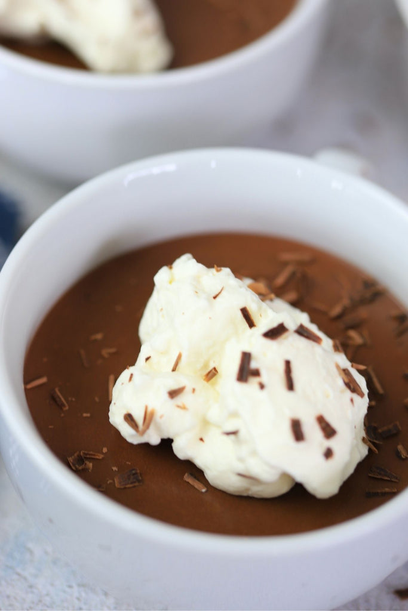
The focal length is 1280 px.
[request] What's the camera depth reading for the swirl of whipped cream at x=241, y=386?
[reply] 9.9 inches, roughly.
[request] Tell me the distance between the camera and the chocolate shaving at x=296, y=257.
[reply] About 12.1 inches from the camera.
